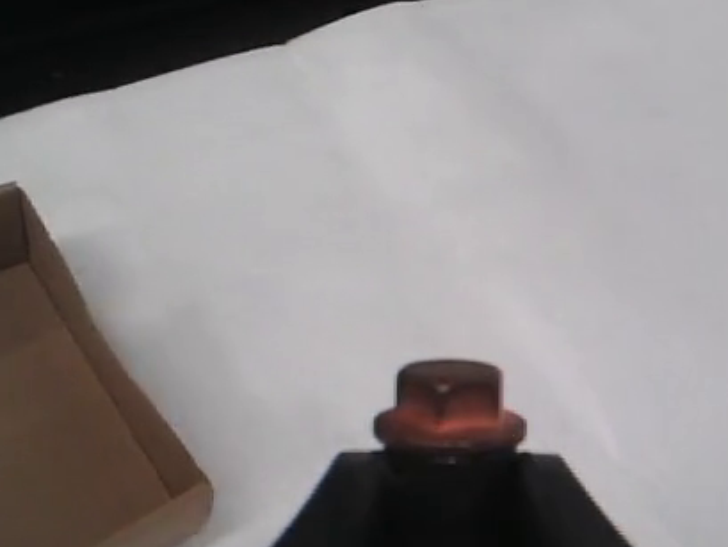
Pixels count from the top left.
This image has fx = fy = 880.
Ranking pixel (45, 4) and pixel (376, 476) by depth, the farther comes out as pixel (45, 4).
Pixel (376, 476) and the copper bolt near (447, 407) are 1.3 centimetres apart.
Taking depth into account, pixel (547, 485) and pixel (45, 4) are 43.3 centimetres apart.
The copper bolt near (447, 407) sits 10.4 centimetres from the camera.
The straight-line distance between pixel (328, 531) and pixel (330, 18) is 48.3 centimetres.
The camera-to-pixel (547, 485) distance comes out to 10.2 centimetres.
